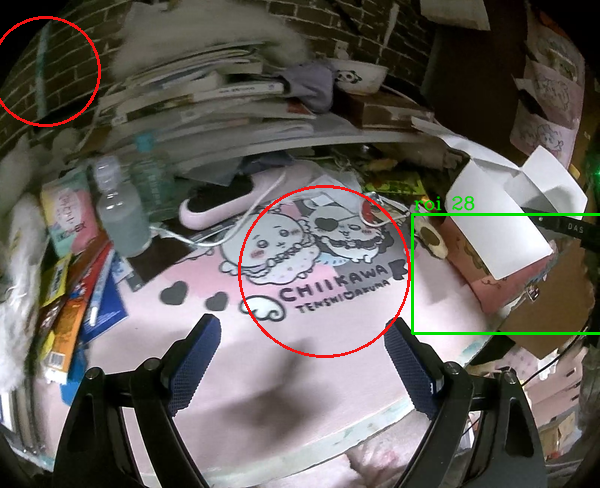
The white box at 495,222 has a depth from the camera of 0.172 m.
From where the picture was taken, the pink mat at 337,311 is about 0.203 m away.
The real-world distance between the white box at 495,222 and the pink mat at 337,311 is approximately 0.189 m.
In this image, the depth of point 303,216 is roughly 0.289 m.
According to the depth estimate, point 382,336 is 0.191 m from the camera.
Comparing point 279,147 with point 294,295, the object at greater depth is point 279,147.
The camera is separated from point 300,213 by 0.294 m.
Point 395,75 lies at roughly 0.541 m from the camera.
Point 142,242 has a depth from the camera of 0.203 m.
